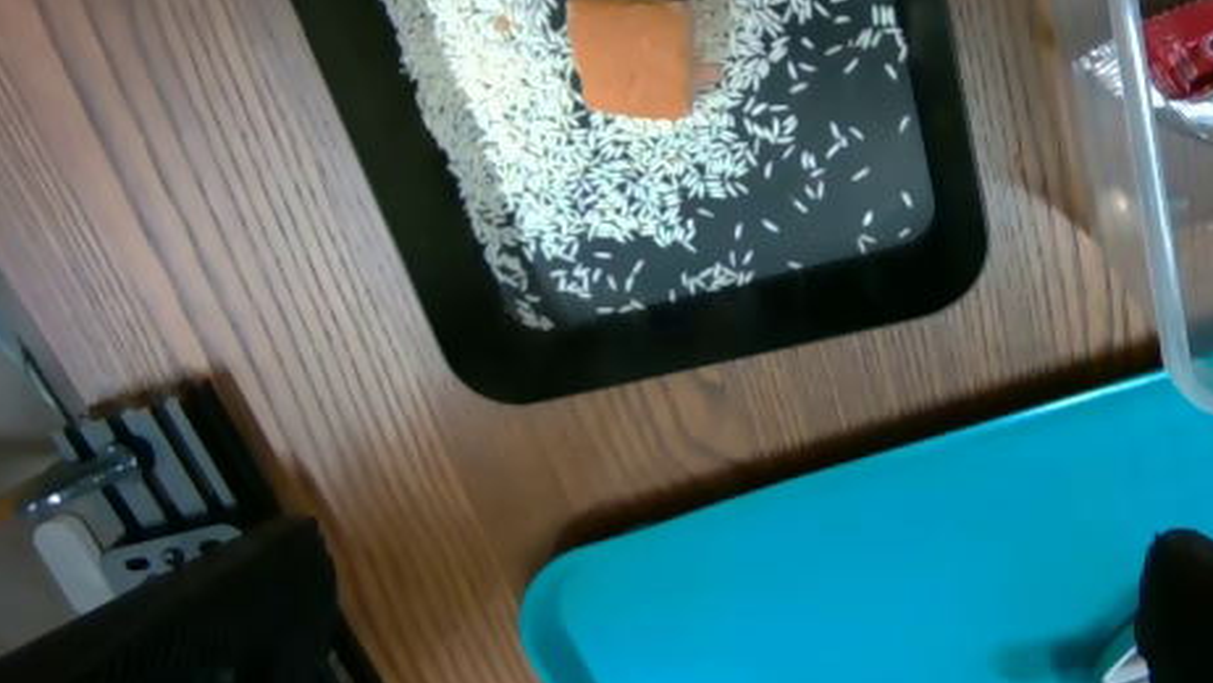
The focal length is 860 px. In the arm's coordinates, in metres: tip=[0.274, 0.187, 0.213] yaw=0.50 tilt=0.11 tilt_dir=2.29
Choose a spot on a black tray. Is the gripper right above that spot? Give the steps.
Black tray: pixel (854, 295)
Where the gripper would land: (750, 144)
Error right in the picture ≈ 0.038 m
Error up in the picture ≈ -0.052 m
Picture right, in the arm's axes = (cos(yaw), sin(yaw)) = (cos(0.50), sin(0.50)) = (0.878, 0.479)
Picture up, in the arm's axes = (-sin(yaw), cos(yaw)) = (-0.479, 0.878)
Move = error right · picture right + error up · picture up = 0.038 · (0.878, 0.479) + (-0.052) · (-0.479, 0.878) = (0.058, -0.027) m
New position = tip + move = (0.274, 0.187) + (0.058, -0.027) = (0.332, 0.160) m
Length of the move = √(0.058² + (-0.027)²) = 0.064 m
Lined up (within 0.02 m)? 0.064 ≥ 0.02, so no
